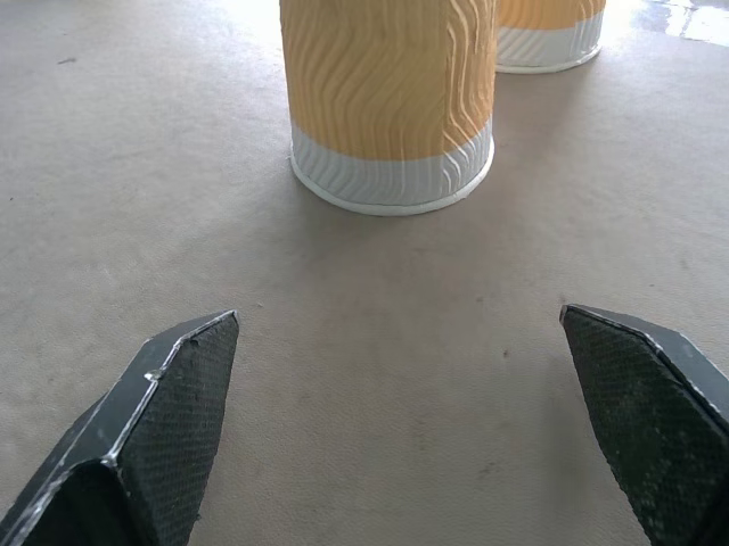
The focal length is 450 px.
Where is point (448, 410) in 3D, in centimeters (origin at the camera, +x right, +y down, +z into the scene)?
(2.1, 3.1, 10.0)

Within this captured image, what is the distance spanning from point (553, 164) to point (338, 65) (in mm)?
86

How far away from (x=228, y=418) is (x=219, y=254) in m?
0.052

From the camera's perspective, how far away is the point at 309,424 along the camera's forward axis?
3.91 inches

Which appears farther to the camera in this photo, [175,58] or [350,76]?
[175,58]

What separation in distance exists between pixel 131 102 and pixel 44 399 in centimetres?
14.1

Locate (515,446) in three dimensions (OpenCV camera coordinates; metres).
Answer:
(0.034, 0.037, 0.094)

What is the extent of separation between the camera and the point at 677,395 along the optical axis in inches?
2.52

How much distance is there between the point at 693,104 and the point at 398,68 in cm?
14.1

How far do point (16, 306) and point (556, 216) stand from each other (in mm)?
160

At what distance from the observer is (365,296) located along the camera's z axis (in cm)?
12.2

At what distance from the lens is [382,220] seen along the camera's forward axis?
0.463 feet

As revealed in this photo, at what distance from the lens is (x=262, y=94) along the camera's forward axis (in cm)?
19.5

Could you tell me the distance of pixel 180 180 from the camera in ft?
0.521

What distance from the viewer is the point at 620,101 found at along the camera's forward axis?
0.179m

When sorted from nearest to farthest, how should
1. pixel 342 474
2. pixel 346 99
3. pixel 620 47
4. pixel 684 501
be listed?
pixel 684 501, pixel 342 474, pixel 346 99, pixel 620 47

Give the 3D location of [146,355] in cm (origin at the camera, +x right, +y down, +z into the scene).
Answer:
(-3.4, 1.4, 7.2)

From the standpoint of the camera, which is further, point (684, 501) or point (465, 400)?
point (465, 400)

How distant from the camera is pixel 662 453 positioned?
67mm

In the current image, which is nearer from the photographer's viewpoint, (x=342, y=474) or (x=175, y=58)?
(x=342, y=474)

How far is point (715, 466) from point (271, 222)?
12.0 centimetres

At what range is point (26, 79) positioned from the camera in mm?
214

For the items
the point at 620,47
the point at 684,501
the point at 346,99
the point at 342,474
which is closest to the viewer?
the point at 684,501
